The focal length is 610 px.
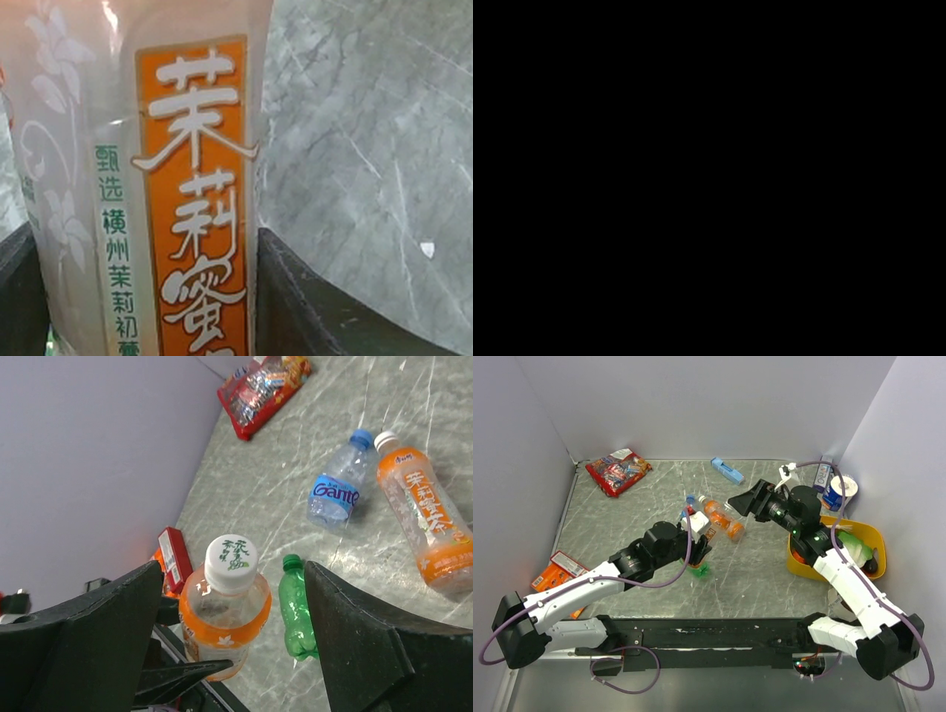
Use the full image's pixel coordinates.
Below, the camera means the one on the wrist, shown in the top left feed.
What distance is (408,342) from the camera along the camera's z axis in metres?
0.082

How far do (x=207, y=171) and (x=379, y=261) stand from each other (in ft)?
0.917

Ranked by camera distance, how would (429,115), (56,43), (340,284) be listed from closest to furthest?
(56,43), (340,284), (429,115)

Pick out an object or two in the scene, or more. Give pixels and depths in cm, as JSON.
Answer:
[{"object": "orange-label bottle", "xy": [136, 101], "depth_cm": 9.4}]

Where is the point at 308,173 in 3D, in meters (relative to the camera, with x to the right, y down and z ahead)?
(0.043, -0.003, 0.376)

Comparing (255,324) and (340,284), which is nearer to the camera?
(255,324)

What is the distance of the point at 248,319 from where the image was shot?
0.122 metres

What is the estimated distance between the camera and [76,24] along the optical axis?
0.089 meters

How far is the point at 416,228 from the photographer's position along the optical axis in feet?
1.220

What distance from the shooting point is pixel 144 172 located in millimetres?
99

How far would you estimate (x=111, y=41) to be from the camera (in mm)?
90

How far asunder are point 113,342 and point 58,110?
46 millimetres

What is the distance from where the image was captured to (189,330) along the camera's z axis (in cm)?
11.6

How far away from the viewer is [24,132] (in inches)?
3.99

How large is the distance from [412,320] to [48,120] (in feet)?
0.994

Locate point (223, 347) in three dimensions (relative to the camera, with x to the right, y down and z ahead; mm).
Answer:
(-3, 34, 122)

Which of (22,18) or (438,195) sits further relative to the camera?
(438,195)
